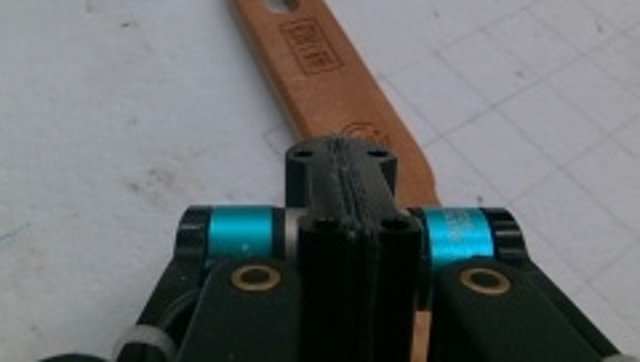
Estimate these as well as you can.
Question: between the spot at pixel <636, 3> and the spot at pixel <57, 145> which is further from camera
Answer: The spot at pixel <636, 3>

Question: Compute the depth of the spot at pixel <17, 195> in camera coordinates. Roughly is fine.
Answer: ~126 mm

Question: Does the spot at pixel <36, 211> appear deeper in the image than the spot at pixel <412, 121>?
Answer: No

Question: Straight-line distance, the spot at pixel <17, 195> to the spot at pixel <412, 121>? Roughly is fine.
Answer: ~98 mm

